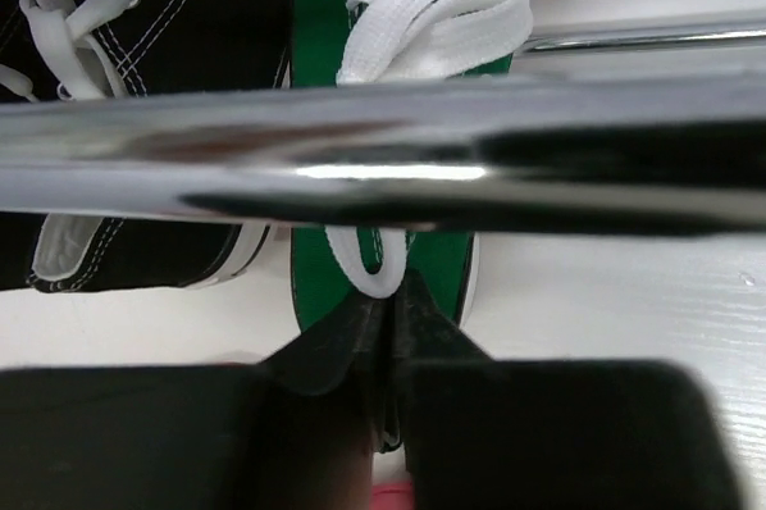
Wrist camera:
[request] Using a heat-style depth colormap where near is light and far is dark, would the silver rod at pixel column 538, row 148 or the black sneaker at pixel column 141, row 45 be the lighter patch? Answer the silver rod at pixel column 538, row 148 or the black sneaker at pixel column 141, row 45. Return JSON.
[reply] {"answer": "the silver rod"}
[request] Which direction word would guide someone correctly about where the black sneaker at pixel column 141, row 45 is relative to the silver rod at pixel column 538, row 148, left or right? Return JSON.
[reply] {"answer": "left"}
[request] From which side should air be blown at the black sneaker at pixel column 141, row 45 to move it away from the photo's middle, right or left? Return JSON.
[reply] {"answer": "right"}
